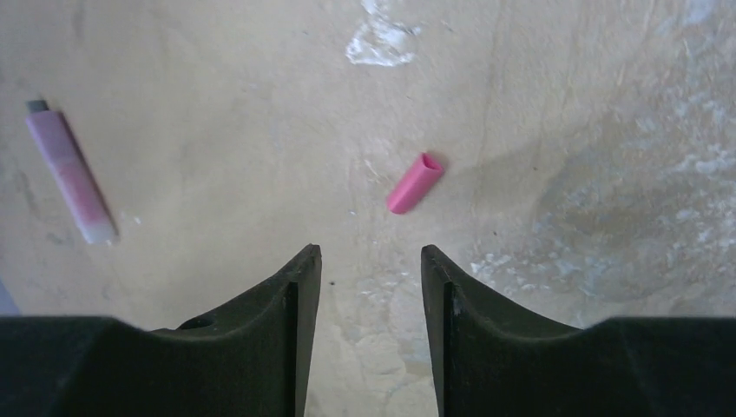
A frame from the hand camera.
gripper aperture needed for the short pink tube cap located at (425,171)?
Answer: 1.3 cm
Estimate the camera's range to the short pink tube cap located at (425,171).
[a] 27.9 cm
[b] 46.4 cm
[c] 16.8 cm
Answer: [c] 16.8 cm
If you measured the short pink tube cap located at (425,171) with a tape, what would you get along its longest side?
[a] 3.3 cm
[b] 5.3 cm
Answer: [a] 3.3 cm
